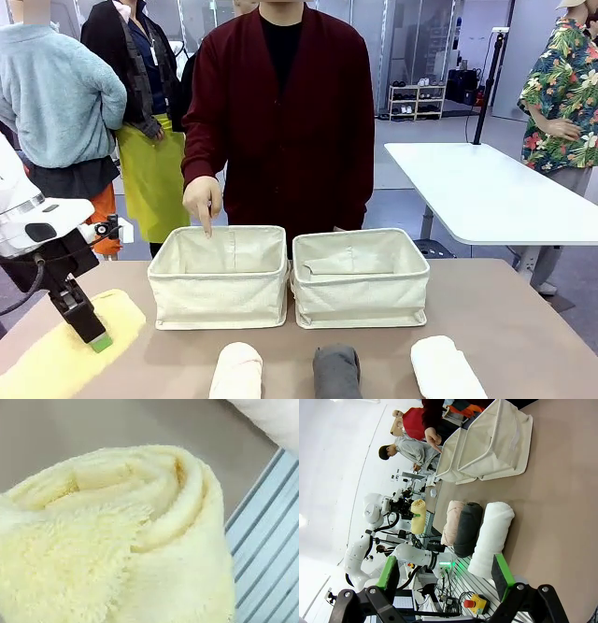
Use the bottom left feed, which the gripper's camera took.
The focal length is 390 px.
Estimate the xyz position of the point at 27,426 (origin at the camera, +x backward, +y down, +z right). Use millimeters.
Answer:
(-282, -64, -92)

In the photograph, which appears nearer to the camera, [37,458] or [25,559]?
[25,559]

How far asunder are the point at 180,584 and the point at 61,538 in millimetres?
32

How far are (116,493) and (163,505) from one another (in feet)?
0.05

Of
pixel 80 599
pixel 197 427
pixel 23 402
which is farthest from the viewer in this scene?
pixel 197 427

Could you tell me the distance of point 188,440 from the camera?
0.32 m

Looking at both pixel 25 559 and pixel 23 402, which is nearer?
pixel 25 559

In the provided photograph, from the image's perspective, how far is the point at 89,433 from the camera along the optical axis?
29.5cm

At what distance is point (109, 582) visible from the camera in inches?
3.65

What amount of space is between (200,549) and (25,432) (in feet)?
0.73

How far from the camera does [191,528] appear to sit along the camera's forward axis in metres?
0.10

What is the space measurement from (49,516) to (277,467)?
1.502 ft

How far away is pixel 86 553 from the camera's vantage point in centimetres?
9.5

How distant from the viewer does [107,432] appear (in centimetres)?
29.9

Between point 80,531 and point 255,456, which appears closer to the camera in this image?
point 80,531

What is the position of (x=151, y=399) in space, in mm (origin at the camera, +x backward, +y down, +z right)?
(-303, -89, 2)

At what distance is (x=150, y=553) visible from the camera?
0.10 metres

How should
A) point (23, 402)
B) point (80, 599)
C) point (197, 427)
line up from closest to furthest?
point (80, 599)
point (23, 402)
point (197, 427)

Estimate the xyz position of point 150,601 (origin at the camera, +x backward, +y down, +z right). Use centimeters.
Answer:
(-9.5, 2.2, 0.0)

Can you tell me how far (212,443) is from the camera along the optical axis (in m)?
0.32

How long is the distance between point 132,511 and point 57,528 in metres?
0.02

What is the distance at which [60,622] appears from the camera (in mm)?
91
